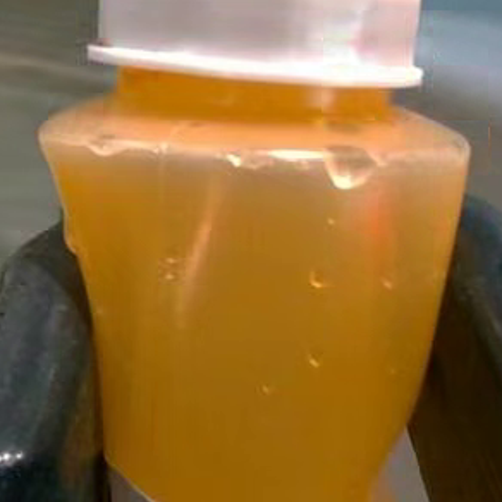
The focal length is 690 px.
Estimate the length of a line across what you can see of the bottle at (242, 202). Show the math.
Physical size ≈ 4.0 cm
Opposite edges: (62, 202), (459, 202)
Apparent size = 459 - 62 = 397 px
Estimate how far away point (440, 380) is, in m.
0.074
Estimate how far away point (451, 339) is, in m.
0.071
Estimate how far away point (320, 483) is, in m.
0.070
